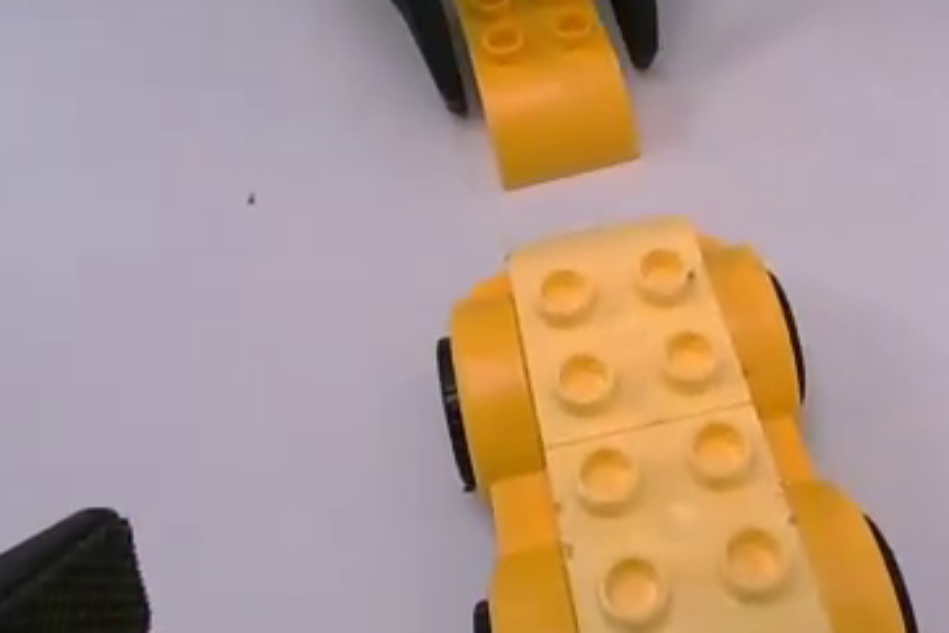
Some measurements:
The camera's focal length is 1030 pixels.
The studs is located 4.4 centimetres from the end effector's fingertips.
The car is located 5.1 centimetres from the end effector's fingertips.
